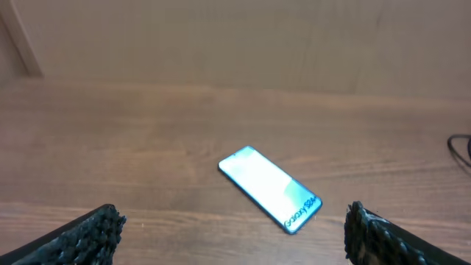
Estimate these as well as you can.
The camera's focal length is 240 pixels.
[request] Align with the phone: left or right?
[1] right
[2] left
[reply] [1]
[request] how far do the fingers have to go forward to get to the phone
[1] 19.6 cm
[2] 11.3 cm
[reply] [1]
